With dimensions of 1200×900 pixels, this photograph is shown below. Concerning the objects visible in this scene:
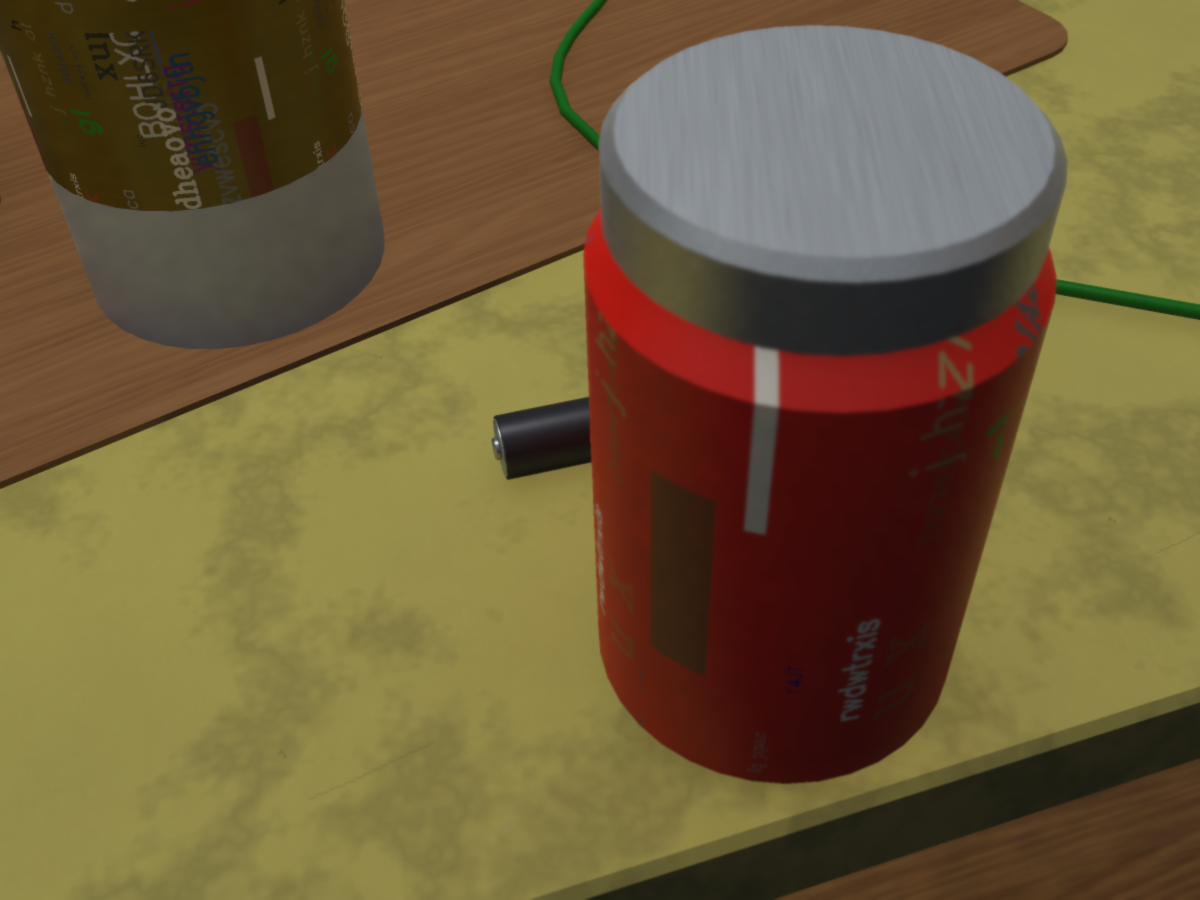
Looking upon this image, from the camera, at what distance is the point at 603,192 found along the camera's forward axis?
167 mm

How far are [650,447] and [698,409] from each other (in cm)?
1.4

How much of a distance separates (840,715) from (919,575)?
0.033 m

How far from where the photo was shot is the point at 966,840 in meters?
1.173

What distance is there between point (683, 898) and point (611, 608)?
0.054 metres

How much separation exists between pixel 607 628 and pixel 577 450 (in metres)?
0.059

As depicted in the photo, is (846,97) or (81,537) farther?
(81,537)

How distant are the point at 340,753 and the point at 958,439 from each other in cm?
12.8

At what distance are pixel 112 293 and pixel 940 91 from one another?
21.3 cm

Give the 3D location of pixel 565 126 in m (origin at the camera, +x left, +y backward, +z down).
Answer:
(0.010, -0.380, -0.096)

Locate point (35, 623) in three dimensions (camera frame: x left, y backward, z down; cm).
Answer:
(11.3, -25.5, 3.5)

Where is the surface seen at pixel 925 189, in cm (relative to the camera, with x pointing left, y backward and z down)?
(-4.0, -15.6, -3.2)

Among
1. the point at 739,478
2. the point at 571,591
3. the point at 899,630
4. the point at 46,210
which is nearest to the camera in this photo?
the point at 739,478

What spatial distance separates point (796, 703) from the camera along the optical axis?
0.202m

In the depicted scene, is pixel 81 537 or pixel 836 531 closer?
pixel 836 531

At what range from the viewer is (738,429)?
0.535ft

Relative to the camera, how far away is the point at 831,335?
0.152 meters

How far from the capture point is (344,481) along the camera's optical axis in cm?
28.1

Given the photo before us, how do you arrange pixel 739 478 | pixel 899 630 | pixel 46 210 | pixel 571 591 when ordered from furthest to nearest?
pixel 46 210 → pixel 571 591 → pixel 899 630 → pixel 739 478

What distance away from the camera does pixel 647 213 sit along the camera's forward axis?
0.512 ft

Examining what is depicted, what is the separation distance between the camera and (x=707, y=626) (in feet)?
0.637

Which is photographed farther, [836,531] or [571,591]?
[571,591]

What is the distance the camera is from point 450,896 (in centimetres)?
21.2
